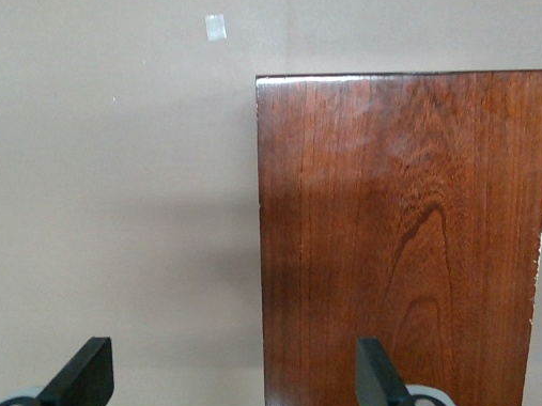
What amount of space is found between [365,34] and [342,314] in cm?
35.7

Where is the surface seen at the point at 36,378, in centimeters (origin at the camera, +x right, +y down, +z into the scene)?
(-36.8, 27.7, 64.3)

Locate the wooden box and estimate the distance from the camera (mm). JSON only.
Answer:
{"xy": [406, 244], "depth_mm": 378}

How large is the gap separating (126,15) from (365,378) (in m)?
0.535

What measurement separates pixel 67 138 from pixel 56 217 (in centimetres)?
11.6

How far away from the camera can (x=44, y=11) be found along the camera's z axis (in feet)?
1.711

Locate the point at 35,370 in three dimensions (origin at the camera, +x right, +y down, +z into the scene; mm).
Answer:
(-368, 262, 639)

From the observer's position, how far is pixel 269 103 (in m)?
0.347

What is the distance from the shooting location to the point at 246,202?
582 millimetres

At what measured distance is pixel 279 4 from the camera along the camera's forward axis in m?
0.524

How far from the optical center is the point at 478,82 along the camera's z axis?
34.6cm

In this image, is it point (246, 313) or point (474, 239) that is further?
point (246, 313)

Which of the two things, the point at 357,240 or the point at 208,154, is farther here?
the point at 208,154

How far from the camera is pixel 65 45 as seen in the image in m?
0.532

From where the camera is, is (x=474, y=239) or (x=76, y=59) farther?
(x=76, y=59)

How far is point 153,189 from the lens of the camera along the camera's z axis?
57.7 cm

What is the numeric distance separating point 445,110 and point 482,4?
0.277 m

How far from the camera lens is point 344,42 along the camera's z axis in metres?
0.536
